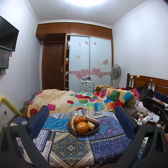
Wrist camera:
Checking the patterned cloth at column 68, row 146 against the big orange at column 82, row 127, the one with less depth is the patterned cloth.
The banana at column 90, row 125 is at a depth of 39.0 cm.
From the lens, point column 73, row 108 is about 72.7 cm away.
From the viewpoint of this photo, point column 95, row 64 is 238.0 cm away.
